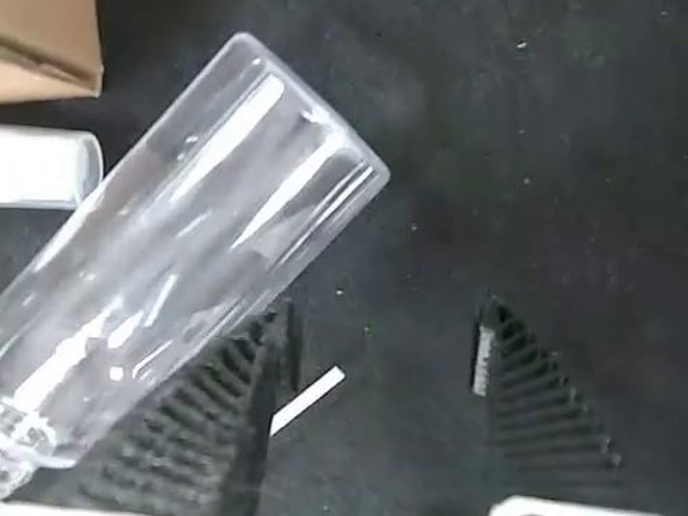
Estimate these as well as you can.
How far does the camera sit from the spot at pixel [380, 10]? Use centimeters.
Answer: 14.7
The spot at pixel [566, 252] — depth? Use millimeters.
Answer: 149
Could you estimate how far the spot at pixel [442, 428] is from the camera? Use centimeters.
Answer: 15.6
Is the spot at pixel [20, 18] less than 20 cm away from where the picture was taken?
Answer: Yes
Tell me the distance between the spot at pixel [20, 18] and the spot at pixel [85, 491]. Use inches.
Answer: 3.3
